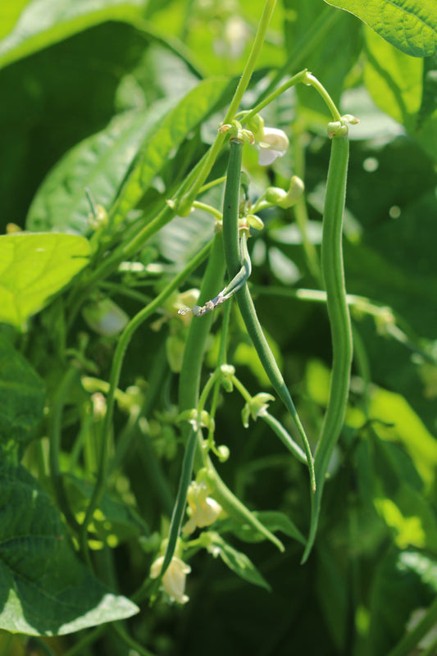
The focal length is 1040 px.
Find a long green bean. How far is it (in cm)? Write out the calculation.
Pixel: (335, 319)
Endpoints: (306, 558), (342, 125)
Apparent size = sqrt((342 - 306)^2 + (558 - 125)^2) = 434 px
Real size ≈ 13.2 cm
Distance = focal length * real size / apparent size = 1040 * 13.2 / 434 = 31.6 cm
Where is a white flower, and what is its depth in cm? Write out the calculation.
Pixel: (200, 507)
Endpoints: (199, 527), (202, 483)
Apparent size = sqrt((202 - 199)^2 + (527 - 483)^2) = 44 px
Real size ≈ 1.4 cm
Distance = focal length * real size / apparent size = 1040 * 1.4 / 44 = 33.1 cm
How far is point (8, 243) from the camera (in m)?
0.338
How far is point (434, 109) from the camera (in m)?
0.376
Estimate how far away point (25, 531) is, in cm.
35.1
